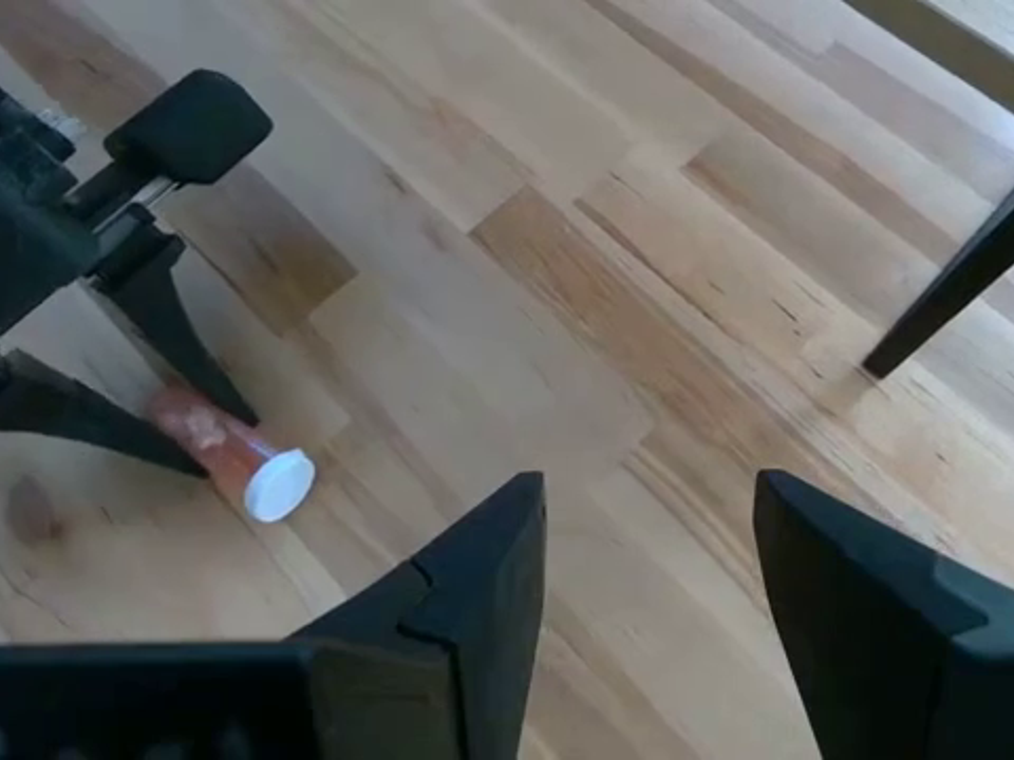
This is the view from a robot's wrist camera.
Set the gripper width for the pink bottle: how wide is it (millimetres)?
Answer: 23 mm
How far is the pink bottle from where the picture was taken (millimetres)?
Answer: 247 mm
